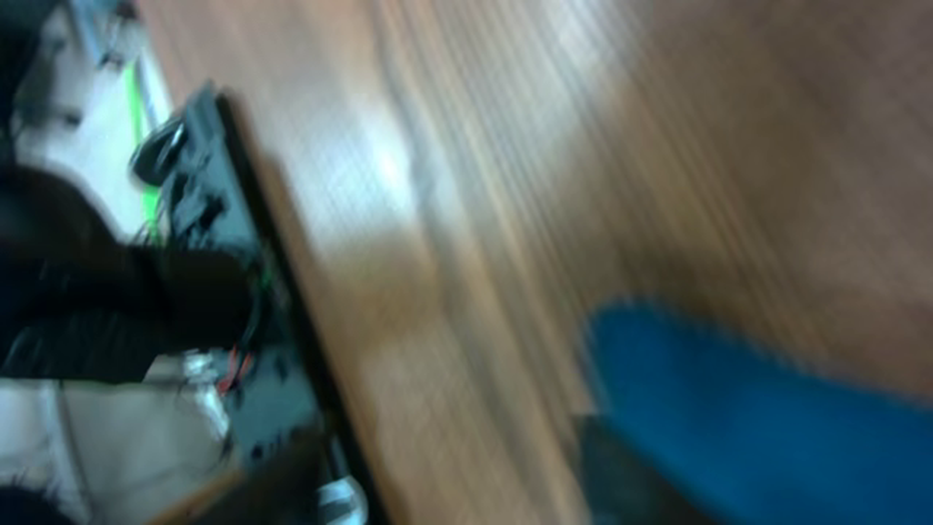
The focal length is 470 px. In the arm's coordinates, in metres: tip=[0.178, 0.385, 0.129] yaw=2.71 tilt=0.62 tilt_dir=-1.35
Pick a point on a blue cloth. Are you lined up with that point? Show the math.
Blue cloth: at (785, 446)
Where the gripper would land, going straight down: (579, 350)
Gap right in the picture ≈ 0.083 m
Gap up in the picture ≈ -0.036 m
Picture right, in the arm's axes = (cos(yaw), sin(yaw)) = (cos(2.71), sin(2.71)) = (-0.908, 0.418)
Picture up, in the arm's axes = (-sin(yaw), cos(yaw)) = (-0.418, -0.908)
Move = gap right · picture right + gap up · picture up = 0.083 · (-0.908, 0.418) + (-0.036) · (-0.418, -0.908) = (-0.060, 0.067) m
Target = tip + move = (0.178, 0.385) + (-0.060, 0.067) = (0.118, 0.452) m
Length of the move = √((-0.060)² + 0.067²) = 0.090 m
Lined up (within 0.02 m)? 0.090 ≥ 0.02, so no
